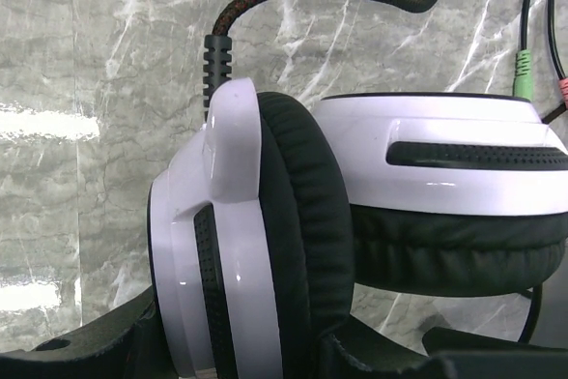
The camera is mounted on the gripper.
Prompt: Which side would I find the marble located at (75, 94) on relative to my fingers, left or right? Tell me briefly.
Response: Should be left.

Prompt: How far past the fingertips, in the pointing direction, is the marble located at (75, 94)? [cm] Tell me briefly.
Response: 6cm more.

